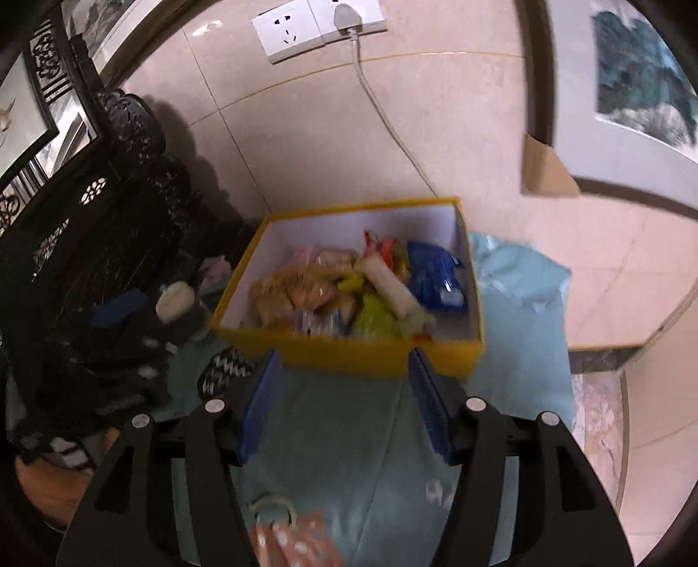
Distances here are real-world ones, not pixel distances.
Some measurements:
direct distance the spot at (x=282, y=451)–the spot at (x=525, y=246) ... 19.9 inches
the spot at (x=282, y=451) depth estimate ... 11.6 inches
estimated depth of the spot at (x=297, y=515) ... 9.3 inches
